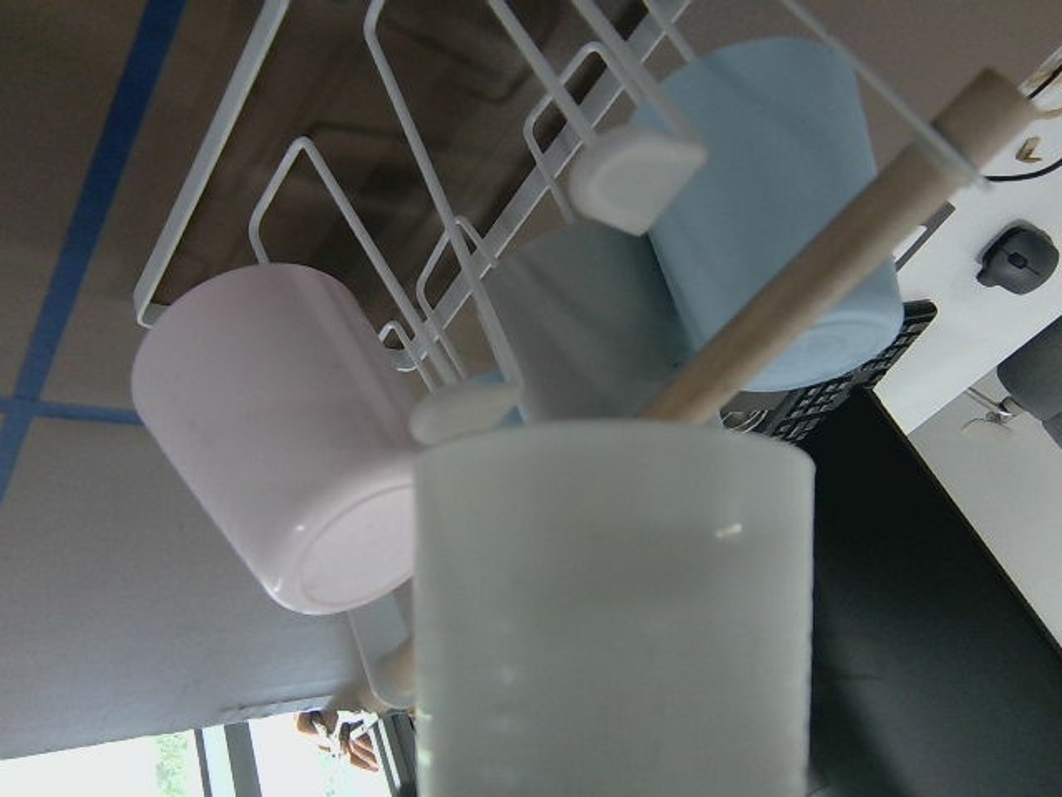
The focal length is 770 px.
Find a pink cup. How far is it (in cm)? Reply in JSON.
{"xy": [274, 440], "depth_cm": 19.1}
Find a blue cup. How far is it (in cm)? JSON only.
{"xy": [780, 216], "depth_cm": 20.2}
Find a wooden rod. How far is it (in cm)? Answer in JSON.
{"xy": [830, 249], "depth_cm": 15.8}
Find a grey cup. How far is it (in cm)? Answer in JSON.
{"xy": [573, 324], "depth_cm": 23.7}
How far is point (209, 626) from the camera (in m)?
0.54
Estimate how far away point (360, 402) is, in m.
0.20
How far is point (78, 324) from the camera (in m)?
0.30
